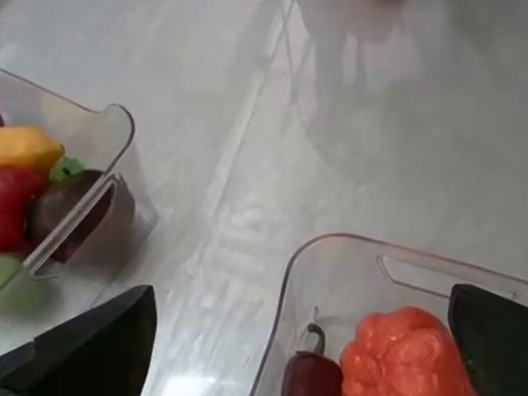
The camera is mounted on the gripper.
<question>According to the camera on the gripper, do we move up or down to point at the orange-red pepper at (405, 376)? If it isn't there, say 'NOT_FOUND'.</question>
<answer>down</answer>
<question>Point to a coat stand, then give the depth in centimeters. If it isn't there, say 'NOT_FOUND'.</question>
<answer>NOT_FOUND</answer>
